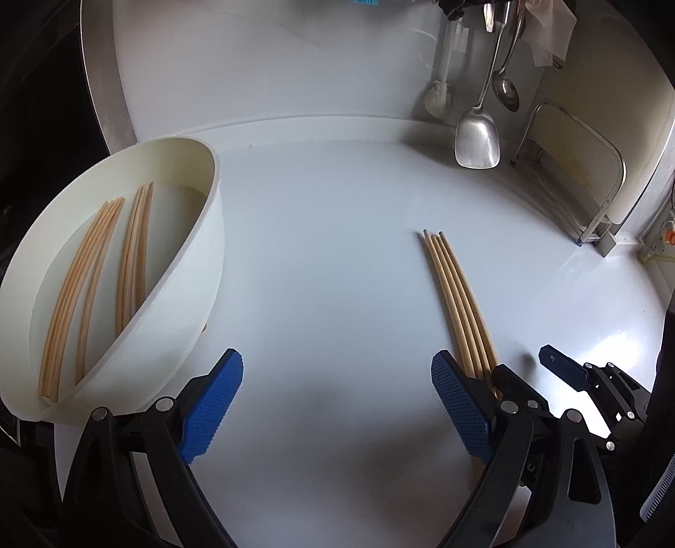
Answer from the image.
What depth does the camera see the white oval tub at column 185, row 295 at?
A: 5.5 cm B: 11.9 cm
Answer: B
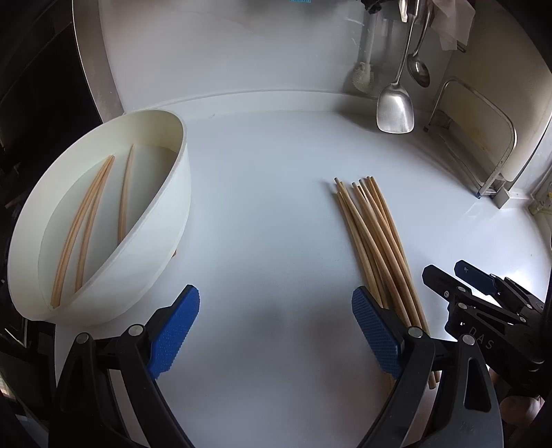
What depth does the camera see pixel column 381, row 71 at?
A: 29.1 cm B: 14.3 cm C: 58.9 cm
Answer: A
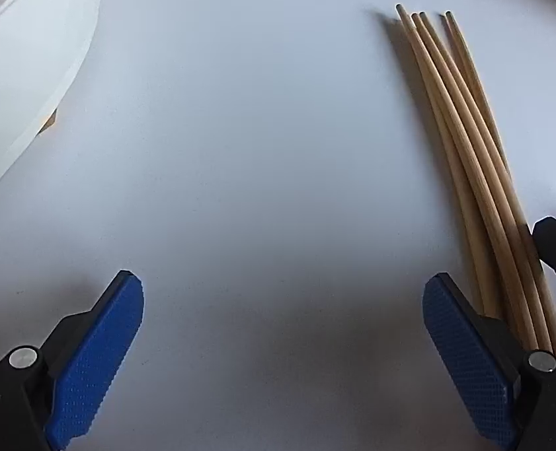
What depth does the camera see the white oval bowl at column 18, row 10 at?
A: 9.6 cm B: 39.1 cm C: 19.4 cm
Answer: A
